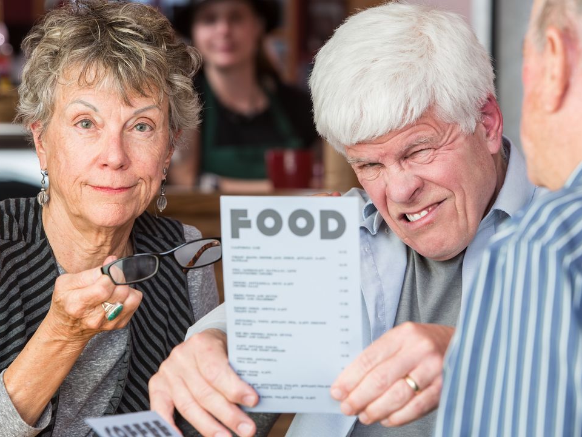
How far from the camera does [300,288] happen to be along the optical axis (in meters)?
1.02

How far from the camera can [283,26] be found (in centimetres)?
591

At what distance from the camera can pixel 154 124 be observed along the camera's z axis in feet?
5.37

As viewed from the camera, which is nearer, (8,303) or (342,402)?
(342,402)

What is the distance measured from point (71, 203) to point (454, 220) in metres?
0.75

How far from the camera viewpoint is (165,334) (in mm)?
1715

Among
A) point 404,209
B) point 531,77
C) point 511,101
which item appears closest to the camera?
point 531,77

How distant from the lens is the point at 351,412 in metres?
1.04

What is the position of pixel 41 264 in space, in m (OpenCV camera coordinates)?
(-0.51, 0.09, 1.62)

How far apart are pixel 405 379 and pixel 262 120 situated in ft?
13.7

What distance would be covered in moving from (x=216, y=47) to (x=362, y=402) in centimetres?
416

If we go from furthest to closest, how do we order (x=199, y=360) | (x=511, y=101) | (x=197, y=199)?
(x=511, y=101) → (x=197, y=199) → (x=199, y=360)

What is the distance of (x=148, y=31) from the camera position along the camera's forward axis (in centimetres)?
168

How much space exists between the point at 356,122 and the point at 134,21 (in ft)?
1.93

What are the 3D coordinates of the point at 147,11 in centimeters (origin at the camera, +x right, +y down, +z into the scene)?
(-31, -45, 173)

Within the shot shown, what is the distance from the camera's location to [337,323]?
40.5 inches

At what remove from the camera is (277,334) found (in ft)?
3.42

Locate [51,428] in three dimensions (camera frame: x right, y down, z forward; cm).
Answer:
(-44, 38, 146)

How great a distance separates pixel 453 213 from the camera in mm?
1460

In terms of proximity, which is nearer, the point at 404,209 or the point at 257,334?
the point at 257,334

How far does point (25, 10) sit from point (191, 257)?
4.97 m

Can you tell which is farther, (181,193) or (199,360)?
(181,193)

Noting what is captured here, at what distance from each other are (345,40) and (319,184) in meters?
2.06
